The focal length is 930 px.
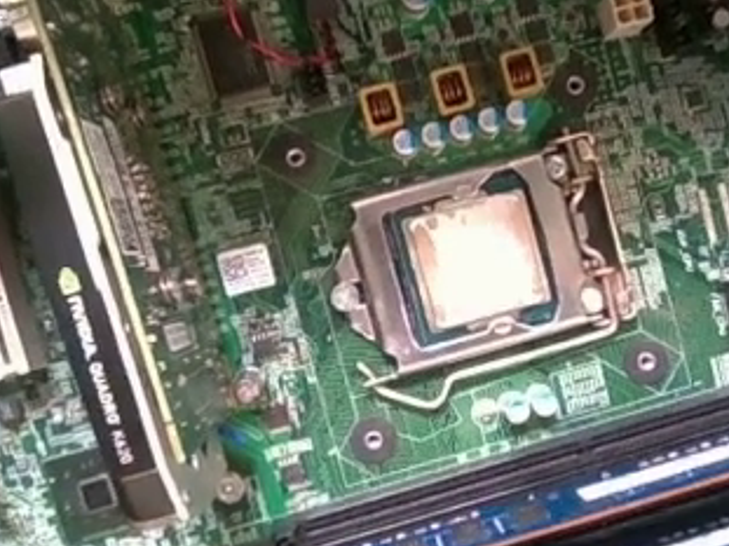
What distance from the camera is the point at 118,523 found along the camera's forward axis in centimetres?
23.8

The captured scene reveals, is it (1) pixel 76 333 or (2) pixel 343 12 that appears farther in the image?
(2) pixel 343 12

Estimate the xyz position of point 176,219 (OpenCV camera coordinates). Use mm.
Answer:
(-44, -13, 223)

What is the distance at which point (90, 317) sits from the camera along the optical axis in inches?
6.65

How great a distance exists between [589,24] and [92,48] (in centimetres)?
12.5

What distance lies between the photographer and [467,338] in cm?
23.6

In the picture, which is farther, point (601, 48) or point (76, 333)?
point (601, 48)

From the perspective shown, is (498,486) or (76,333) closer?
(76,333)

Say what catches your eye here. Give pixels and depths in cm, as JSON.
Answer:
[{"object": "expansion card", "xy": [92, 308], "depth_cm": 16.9}, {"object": "processor socket", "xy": [477, 263], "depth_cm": 23.5}]

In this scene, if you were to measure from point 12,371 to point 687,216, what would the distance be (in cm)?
17.5

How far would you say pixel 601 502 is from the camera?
0.215 metres

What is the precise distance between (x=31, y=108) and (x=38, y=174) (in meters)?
0.012

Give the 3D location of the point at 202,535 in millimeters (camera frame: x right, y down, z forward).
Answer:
(-42, 68, 239)

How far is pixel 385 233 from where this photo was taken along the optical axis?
0.236 meters

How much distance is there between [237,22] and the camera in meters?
0.240

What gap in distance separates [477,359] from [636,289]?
47 mm

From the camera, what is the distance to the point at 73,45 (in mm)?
182

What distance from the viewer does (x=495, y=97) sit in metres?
0.241
